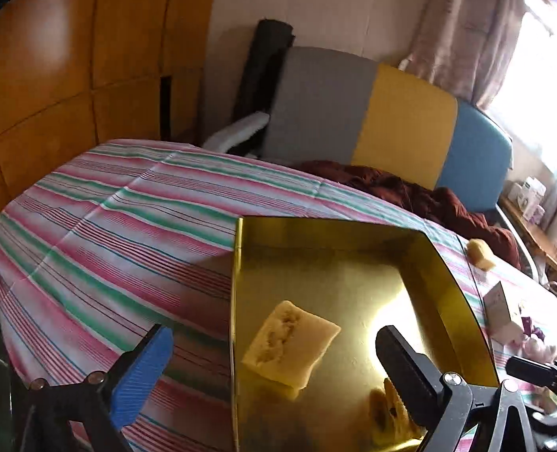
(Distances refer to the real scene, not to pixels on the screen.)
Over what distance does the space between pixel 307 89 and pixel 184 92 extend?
62.6 centimetres

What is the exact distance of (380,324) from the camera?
0.251m

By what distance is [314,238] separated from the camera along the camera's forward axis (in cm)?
32.2

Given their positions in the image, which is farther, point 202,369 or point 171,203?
point 171,203

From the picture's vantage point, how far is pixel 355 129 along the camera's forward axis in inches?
35.63

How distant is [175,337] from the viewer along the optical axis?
0.669ft

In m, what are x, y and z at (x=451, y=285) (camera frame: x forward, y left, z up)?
(0.255, -0.230, -0.072)

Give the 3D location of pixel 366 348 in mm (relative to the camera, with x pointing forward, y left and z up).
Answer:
(225, -96, -129)

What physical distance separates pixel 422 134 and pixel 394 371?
103.5cm

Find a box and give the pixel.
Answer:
(499,307)

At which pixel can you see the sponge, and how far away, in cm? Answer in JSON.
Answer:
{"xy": [290, 343], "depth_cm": 18.3}

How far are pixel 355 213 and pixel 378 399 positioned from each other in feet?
1.055

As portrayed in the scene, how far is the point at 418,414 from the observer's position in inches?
2.19

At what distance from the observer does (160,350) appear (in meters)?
0.085

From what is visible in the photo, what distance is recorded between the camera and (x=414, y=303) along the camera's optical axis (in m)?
0.282

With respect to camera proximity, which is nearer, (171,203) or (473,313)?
(473,313)

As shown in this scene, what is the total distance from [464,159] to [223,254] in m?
1.079

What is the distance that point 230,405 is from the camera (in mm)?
162

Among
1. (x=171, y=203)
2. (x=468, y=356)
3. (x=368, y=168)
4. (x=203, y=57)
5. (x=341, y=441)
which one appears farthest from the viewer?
(x=203, y=57)

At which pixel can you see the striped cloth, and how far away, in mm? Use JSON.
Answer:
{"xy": [117, 231], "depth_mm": 301}
